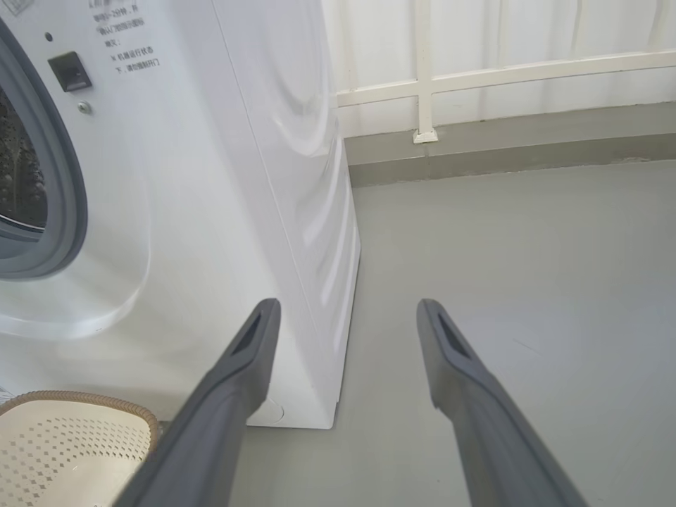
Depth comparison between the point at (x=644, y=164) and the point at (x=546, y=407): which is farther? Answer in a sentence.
The point at (x=644, y=164) lies farther out.
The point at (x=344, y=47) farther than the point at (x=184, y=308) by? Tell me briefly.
Just about 55.9 cm.
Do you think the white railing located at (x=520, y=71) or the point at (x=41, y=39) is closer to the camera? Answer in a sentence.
That's the point at (x=41, y=39).
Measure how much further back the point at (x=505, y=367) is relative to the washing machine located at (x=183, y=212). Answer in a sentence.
That's about 22.7 cm.
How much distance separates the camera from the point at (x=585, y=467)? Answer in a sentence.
It's roughly 35.9 cm from the lens.
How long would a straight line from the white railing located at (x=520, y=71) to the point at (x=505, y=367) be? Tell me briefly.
Just about 74.3 cm.
